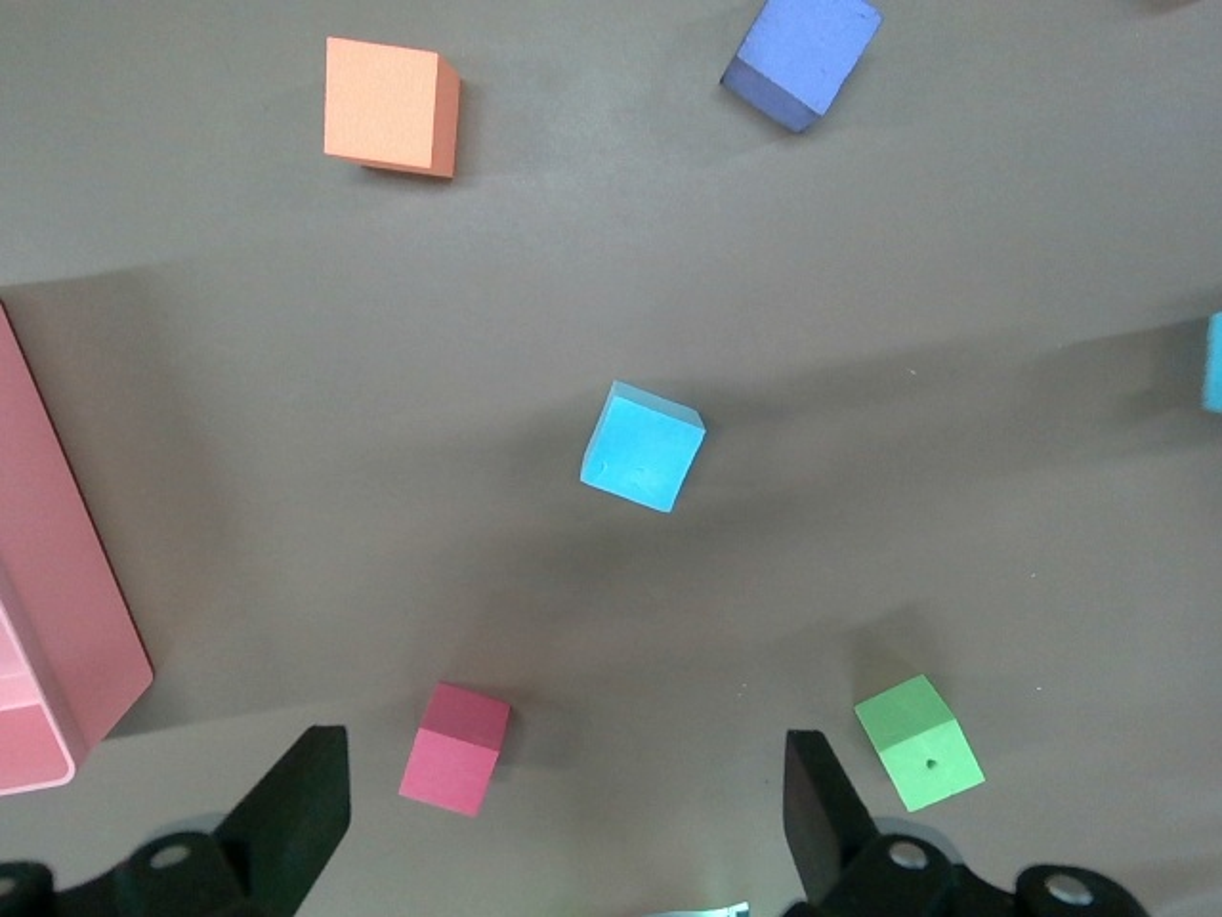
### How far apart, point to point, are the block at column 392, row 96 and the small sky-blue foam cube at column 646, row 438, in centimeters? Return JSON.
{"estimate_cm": 23.9}

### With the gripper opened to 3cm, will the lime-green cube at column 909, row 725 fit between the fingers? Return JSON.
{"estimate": false}

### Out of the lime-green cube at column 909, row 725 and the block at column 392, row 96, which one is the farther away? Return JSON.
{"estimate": "lime-green cube"}

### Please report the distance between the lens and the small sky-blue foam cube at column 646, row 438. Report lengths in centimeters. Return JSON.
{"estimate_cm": 45.8}

